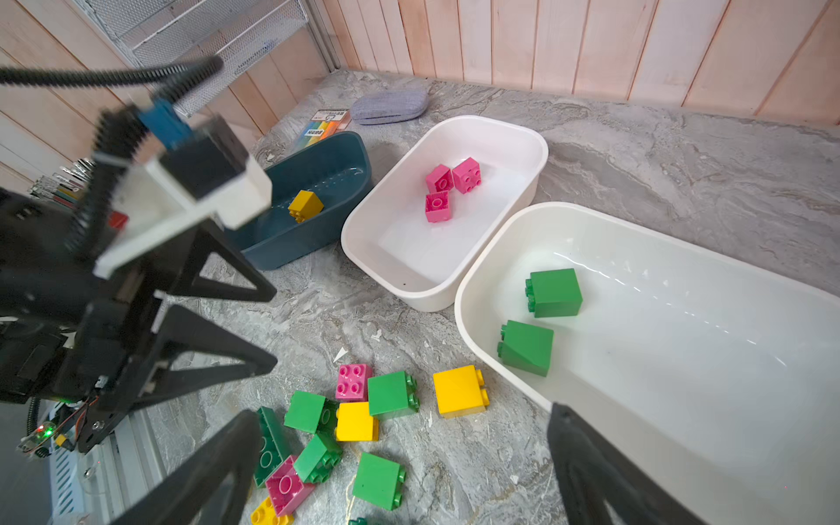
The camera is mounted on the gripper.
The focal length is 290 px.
Q: wrist cam: the green brick located at (380,476) above or below the jaws' center line, how far
(in inches)
A: That's 7.4 inches down, gripper frame.
Q: The gripper must shift which way to line up with the white plastic tub located at (695,356), left or right?
A: Confirmed: right.
Q: How far is the green lego located at (552,290) from the end effector fingertips (inches)?
A: About 9.0 inches.
Q: Do I correct left or right to get aligned with the green brick located at (380,476)?
A: I'm going with left.
